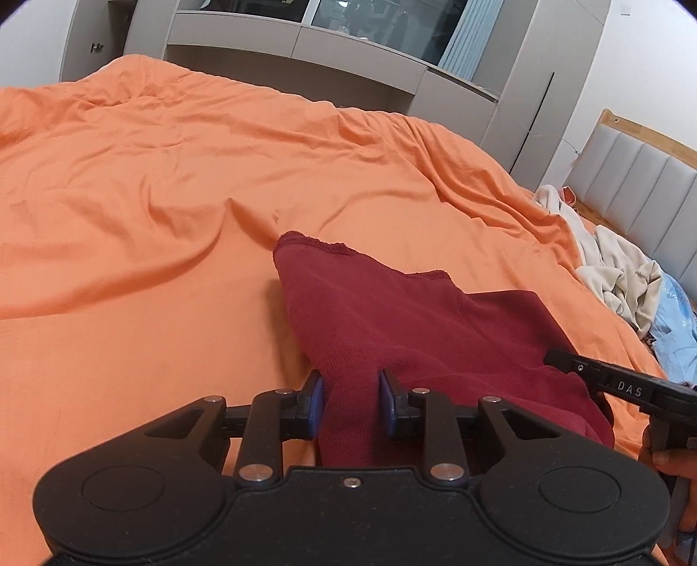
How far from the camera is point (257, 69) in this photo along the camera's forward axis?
136.0 centimetres

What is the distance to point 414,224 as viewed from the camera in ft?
1.750

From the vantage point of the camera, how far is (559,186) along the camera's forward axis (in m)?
1.647

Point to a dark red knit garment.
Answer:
[392,322]

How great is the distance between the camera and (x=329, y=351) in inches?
6.64

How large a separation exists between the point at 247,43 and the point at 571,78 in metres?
1.903

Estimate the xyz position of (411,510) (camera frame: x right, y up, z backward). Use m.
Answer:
(0.010, -0.038, -0.050)

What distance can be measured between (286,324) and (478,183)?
70.6 cm

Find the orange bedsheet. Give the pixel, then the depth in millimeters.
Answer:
[174, 174], 402 millimeters

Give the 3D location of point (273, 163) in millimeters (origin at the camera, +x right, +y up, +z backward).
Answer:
(-146, 252, -542)

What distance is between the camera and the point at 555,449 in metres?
0.061

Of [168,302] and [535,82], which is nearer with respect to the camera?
[168,302]

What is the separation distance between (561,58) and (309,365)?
7.414 feet

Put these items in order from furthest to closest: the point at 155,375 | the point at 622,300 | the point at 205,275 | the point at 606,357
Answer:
the point at 622,300 → the point at 606,357 → the point at 205,275 → the point at 155,375

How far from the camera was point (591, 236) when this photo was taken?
770 mm

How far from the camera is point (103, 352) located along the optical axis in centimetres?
16.9

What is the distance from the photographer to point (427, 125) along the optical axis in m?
0.788

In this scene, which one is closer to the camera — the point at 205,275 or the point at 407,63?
the point at 205,275

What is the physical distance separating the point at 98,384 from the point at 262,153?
55.1cm

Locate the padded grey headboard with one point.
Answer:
[645,183]
